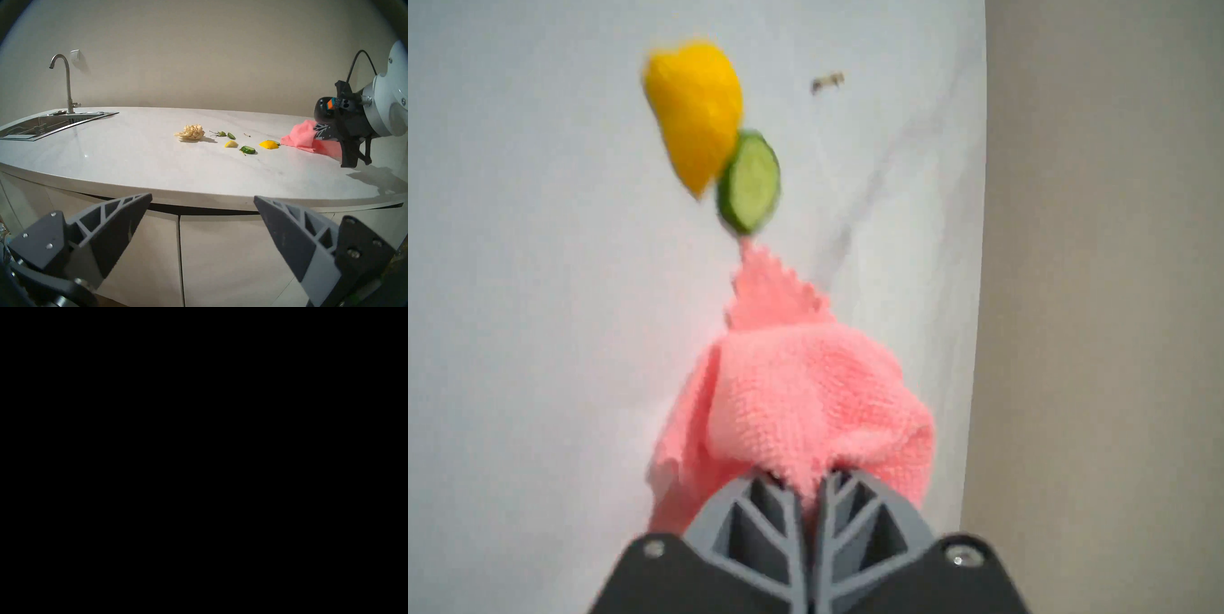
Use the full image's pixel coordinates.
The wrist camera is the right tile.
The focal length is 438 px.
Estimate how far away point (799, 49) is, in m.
0.159
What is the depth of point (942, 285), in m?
0.438
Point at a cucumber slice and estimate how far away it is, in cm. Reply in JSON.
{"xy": [750, 181], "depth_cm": 13.2}
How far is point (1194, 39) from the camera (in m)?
0.565
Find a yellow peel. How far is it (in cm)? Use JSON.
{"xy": [697, 112], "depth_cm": 10.6}
